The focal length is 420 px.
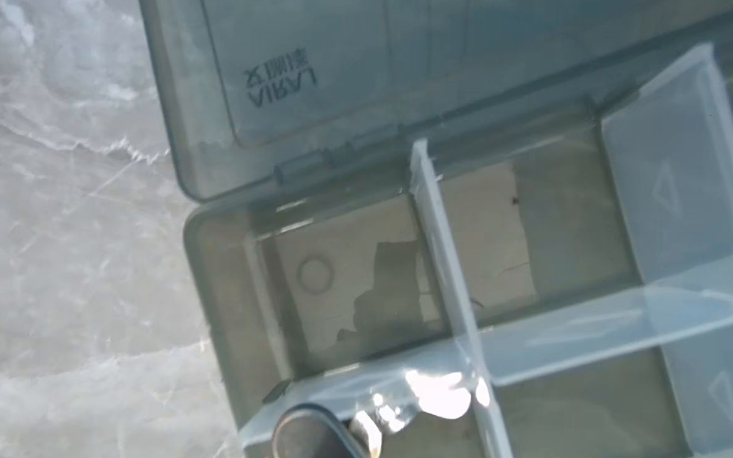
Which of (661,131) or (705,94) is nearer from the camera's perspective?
(705,94)

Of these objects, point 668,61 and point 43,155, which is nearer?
point 668,61

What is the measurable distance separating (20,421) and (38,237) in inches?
3.15

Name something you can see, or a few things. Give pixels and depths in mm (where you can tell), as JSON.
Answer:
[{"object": "pale dividers", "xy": [453, 274], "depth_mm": 113}, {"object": "open organizer box", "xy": [221, 274]}, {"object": "silver wing nut", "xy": [317, 449], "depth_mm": 89}]

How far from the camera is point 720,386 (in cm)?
13.1

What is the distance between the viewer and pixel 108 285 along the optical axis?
0.178 meters

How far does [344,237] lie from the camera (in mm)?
170

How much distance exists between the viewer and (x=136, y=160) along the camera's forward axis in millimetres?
180

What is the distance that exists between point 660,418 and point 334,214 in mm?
146

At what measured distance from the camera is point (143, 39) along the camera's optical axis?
18.3cm

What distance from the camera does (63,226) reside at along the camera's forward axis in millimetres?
181

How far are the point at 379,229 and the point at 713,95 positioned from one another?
10.5cm

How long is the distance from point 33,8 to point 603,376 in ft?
0.918

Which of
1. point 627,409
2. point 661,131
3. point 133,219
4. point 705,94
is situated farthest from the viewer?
point 133,219

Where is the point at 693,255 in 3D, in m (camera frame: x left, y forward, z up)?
(-0.099, 0.130, -0.008)

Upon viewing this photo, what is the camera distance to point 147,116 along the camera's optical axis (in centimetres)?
18.1

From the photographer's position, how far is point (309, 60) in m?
0.173

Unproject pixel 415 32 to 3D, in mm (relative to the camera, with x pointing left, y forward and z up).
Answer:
(-18, 173, 71)
